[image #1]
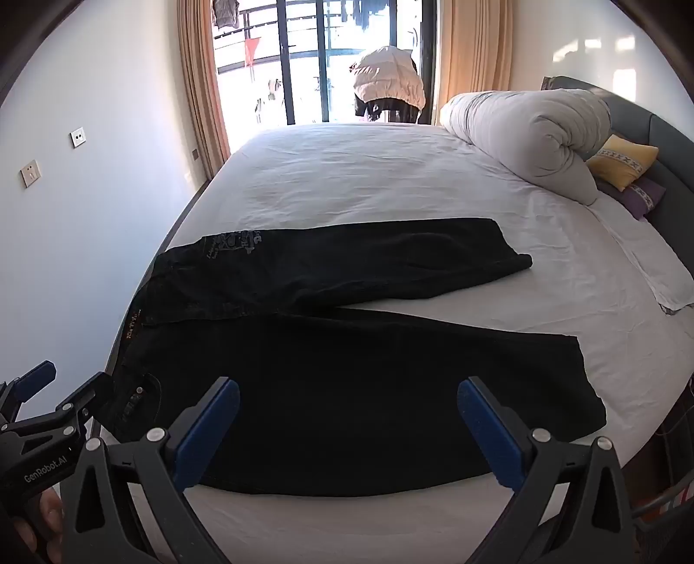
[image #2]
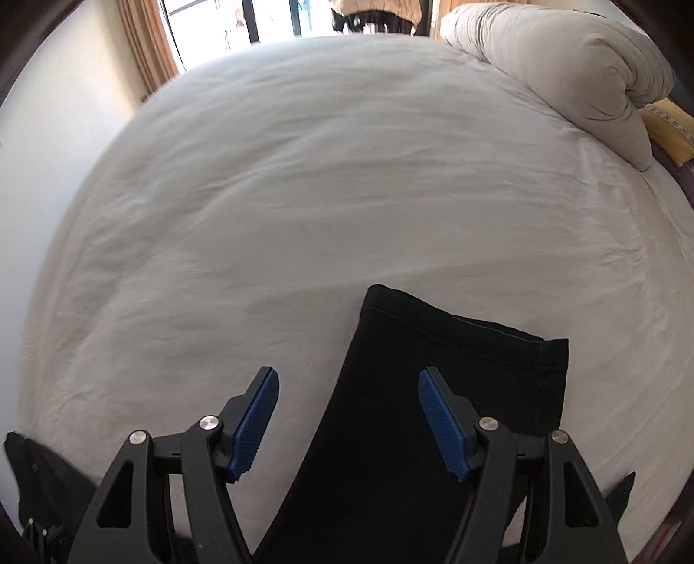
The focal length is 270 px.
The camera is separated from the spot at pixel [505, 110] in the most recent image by 12.5 inches.
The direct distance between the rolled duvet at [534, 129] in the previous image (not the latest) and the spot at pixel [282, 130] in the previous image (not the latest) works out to 42.2 inches.
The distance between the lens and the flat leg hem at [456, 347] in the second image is 6.2 inches.
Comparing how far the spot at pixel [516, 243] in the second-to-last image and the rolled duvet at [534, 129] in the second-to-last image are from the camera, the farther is the rolled duvet at [534, 129] in the second-to-last image.
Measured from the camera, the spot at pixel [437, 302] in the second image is 6.9 inches away.
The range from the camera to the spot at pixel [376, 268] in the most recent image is 7.3 inches.
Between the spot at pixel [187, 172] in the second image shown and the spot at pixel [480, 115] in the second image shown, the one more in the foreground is the spot at pixel [187, 172] in the second image shown.
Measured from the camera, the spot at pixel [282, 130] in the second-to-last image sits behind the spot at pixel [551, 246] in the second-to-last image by 22.4 inches.
